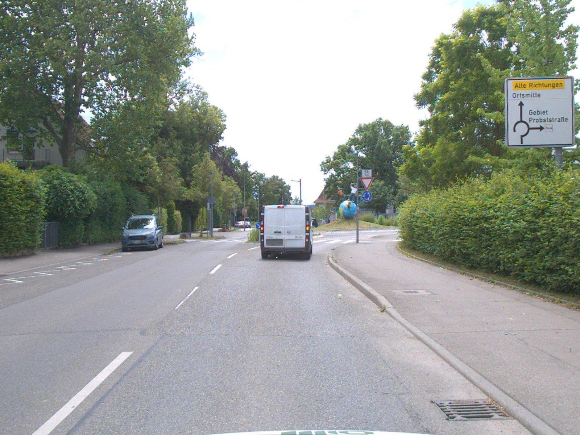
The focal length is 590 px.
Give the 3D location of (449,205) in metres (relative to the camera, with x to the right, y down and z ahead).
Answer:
(4.62, -0.32, 16.87)

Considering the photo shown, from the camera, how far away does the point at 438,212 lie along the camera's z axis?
58.0 feet

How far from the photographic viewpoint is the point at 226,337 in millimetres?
7522

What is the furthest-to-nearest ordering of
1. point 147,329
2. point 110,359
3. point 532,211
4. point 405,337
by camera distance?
point 532,211
point 147,329
point 405,337
point 110,359

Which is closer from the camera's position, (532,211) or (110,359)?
(110,359)

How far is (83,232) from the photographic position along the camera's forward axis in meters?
29.7

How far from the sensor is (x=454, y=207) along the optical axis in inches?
663

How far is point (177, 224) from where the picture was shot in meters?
58.9

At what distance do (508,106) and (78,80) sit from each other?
3228 centimetres

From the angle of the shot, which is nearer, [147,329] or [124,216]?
[147,329]

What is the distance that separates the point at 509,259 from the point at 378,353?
714cm

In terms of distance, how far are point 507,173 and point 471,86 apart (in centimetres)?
494

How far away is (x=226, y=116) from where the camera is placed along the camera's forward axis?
247 feet

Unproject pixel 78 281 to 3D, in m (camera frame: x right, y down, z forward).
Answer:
(-5.39, 1.55, 14.97)

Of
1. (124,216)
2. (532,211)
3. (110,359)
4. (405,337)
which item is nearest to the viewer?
(110,359)

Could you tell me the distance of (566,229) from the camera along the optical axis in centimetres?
967

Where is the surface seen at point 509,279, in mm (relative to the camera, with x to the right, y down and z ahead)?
(4820, 1297, 12788)

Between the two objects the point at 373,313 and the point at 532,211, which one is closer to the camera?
the point at 373,313

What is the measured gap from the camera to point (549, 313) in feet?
28.9

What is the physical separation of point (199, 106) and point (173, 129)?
445cm

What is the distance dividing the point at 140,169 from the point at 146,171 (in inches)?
127

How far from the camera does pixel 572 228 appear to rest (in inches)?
394

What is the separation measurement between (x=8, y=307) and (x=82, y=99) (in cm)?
3104
